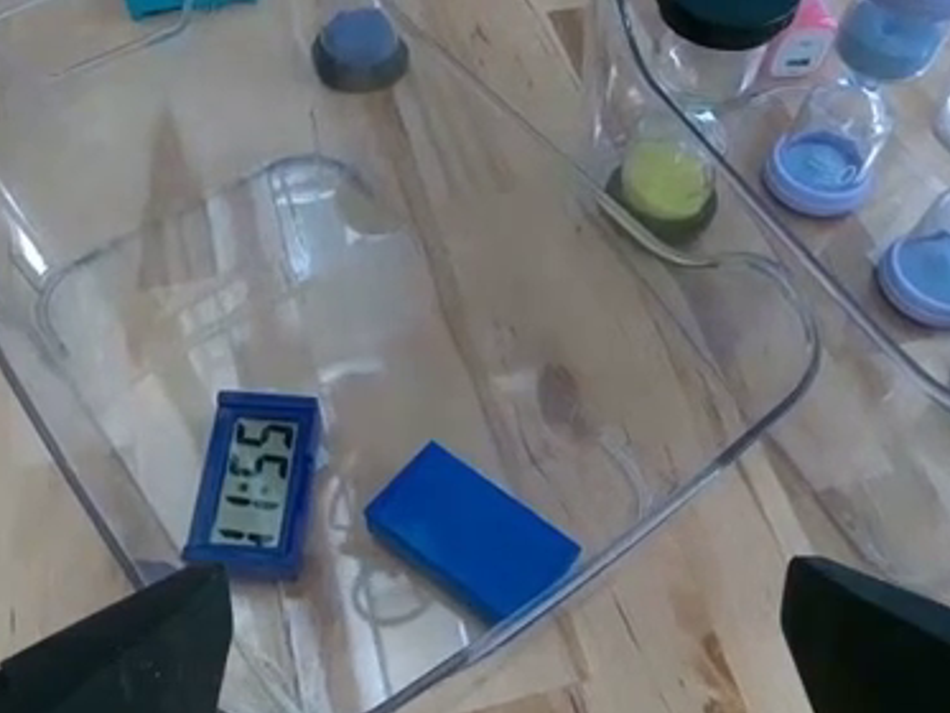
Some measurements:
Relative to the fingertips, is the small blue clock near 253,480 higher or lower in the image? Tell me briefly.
The small blue clock near 253,480 is higher in the image.

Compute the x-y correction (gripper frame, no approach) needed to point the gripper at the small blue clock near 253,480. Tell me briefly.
It's 74 mm left and 48 mm down.

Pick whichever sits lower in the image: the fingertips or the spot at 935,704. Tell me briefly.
In the image, the spot at 935,704 appears lower than the fingertips.

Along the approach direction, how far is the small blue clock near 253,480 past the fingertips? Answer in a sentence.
Measured along the approach axis, the fingertips are short of the small blue clock near 253,480 by 153 mm.

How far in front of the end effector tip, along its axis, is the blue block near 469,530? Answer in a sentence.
The forward distance from the fingertips along the gripper's axis to the blue block near 469,530 is 139 mm.

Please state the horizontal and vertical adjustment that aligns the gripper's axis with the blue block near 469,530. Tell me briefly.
Move 4 mm left and 60 mm down.

